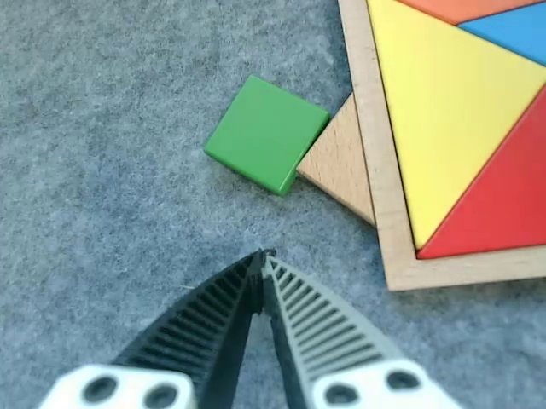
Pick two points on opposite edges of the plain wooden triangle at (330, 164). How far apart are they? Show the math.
True size: about 2.4 cm
Edge pixels: (297, 170), (363, 159)
Size in pixels = sqrt((363 - 297)^2 + (170 - 159)^2) = 67 px
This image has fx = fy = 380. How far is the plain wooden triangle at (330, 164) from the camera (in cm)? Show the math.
Distance = focal length * true size / size in pixels = 380 * 2.4 / 67 = 13.6 cm
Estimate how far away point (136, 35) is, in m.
0.18
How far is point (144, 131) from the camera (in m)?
0.17
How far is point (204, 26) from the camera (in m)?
0.17
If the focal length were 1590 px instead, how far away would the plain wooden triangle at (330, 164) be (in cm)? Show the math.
Distance = focal length * true size / size in pixels = 1590 * 2.4 / 67 = 57.0 cm
